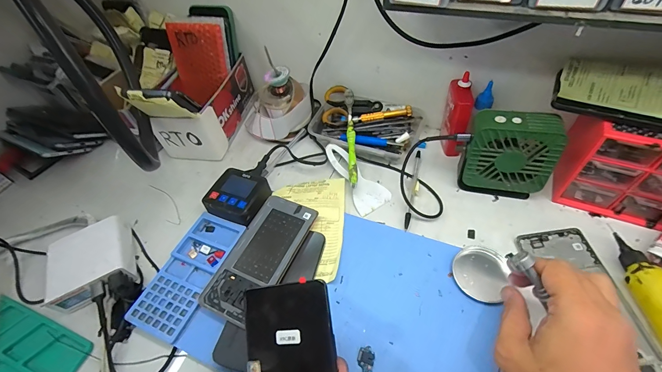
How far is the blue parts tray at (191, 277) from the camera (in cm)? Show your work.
Edge pixels: (220, 218), (147, 332)
True size ≈ 16.4 cm
Size in pixels = √((220 − 147)² + (332 − 218)²) = 135 px
Focal length ≈ 310 px
Depth = focal length × true size / size in pixels = 310 × 16.4 / 135 = 37.7 cm
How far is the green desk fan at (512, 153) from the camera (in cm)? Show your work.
Edge pixels: (461, 153), (562, 152)
True size ≈ 12.7 cm
Size in pixels = √((562 − 461)² + (153 − 152)²) = 101 px
Depth = focal length × true size / size in pixels = 310 × 12.7 / 101 = 39.0 cm
